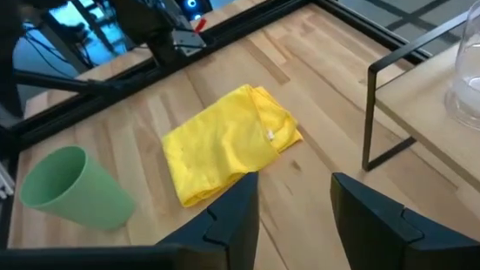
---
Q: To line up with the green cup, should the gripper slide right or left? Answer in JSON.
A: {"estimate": "left"}
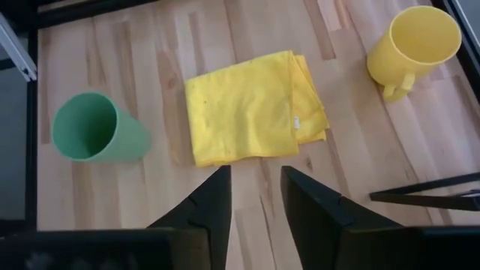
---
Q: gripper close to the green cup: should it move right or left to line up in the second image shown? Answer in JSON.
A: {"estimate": "left"}
